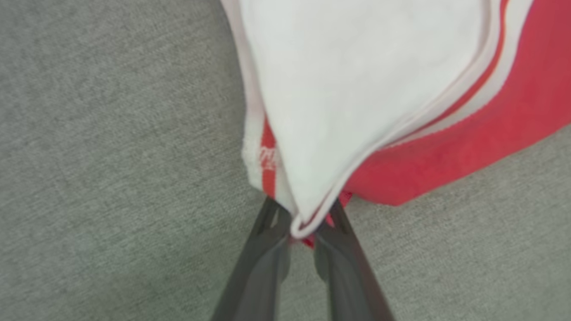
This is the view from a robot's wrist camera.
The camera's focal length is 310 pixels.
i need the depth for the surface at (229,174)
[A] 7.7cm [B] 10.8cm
[B]

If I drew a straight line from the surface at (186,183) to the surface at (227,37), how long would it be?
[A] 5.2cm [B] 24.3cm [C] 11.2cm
[A]

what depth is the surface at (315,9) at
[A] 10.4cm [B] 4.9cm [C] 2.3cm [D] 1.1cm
[A]

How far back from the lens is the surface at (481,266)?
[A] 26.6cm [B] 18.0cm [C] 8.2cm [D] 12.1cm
[D]

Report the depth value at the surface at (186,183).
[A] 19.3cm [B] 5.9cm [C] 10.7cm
[C]

